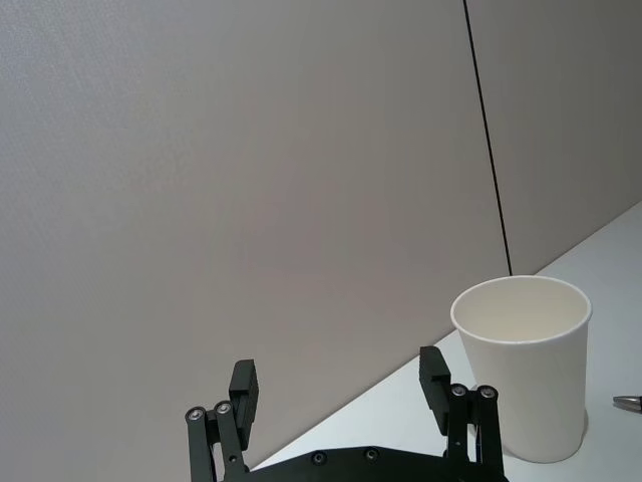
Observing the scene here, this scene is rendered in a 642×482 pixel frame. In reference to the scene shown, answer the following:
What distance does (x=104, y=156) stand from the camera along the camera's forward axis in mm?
272

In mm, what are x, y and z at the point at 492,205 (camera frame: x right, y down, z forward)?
(202, -35, 471)

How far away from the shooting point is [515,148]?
477 mm

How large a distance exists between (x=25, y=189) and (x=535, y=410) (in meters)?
0.37

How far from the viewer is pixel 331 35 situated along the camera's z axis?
1.132ft

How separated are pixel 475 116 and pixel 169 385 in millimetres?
407

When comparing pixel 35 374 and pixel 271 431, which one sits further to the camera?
pixel 271 431

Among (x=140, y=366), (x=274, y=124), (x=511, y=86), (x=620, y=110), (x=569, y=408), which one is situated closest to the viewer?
(x=569, y=408)

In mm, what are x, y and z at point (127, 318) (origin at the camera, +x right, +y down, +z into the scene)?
(-144, 62, 290)

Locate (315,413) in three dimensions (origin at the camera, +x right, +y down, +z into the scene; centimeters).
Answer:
(-0.7, 17.3, 38.2)

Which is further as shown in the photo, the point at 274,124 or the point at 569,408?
the point at 274,124

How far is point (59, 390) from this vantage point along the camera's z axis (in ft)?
0.90

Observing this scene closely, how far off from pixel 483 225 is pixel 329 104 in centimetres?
24.1

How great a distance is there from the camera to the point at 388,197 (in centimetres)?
39.6

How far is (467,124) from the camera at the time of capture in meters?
0.44

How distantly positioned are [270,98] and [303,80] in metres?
0.04

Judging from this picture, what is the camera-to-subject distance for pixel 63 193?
262mm

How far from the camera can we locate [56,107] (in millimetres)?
255

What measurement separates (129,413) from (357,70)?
1.126 feet

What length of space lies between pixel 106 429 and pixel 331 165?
0.28 metres

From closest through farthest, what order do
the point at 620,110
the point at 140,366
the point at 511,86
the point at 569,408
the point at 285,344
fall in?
1. the point at 569,408
2. the point at 140,366
3. the point at 285,344
4. the point at 511,86
5. the point at 620,110

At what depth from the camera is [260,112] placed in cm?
32.2
